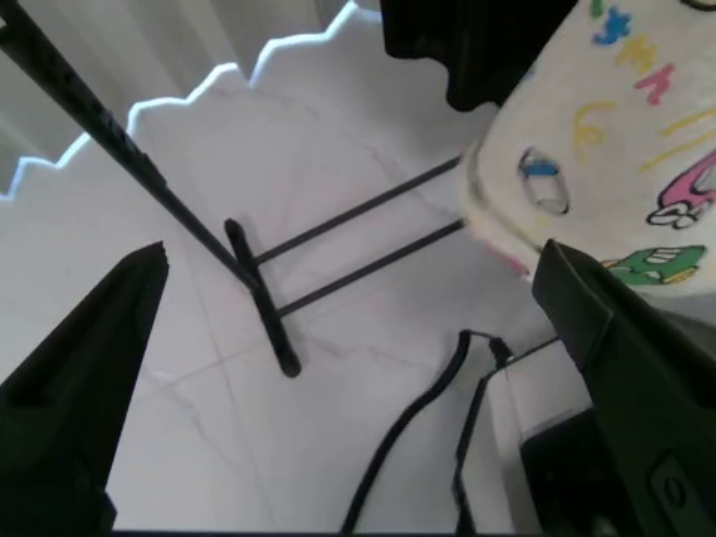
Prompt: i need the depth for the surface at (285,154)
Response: 1.224 m

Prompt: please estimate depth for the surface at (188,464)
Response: 0.966 m

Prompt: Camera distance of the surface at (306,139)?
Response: 1.234 m

